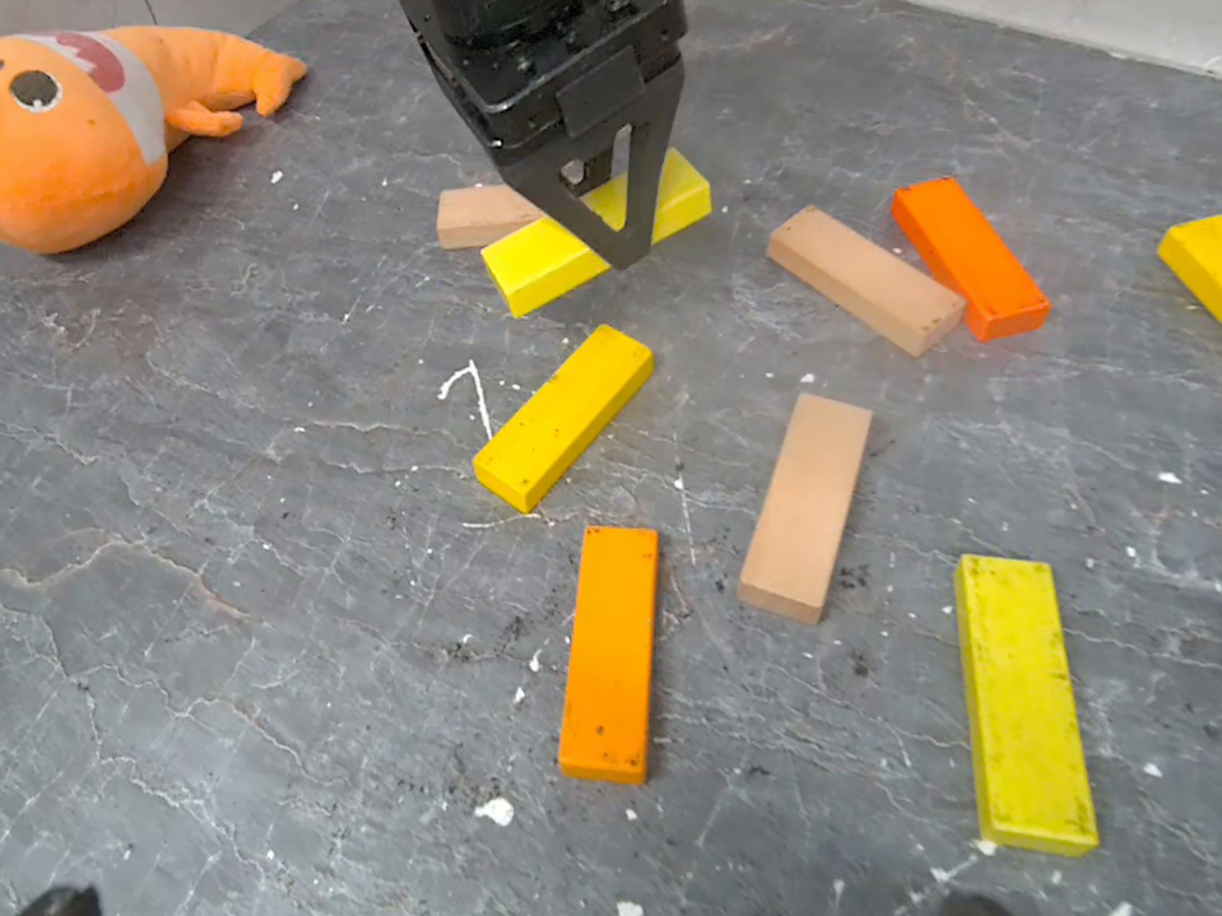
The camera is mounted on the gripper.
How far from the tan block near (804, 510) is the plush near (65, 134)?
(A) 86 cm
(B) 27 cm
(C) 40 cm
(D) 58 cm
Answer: C
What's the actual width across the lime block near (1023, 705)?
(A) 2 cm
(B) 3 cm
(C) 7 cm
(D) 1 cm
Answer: B
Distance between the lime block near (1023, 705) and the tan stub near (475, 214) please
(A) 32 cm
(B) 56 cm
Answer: A
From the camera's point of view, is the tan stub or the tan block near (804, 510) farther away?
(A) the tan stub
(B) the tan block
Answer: A
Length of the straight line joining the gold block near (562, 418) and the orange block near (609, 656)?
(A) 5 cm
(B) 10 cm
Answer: B
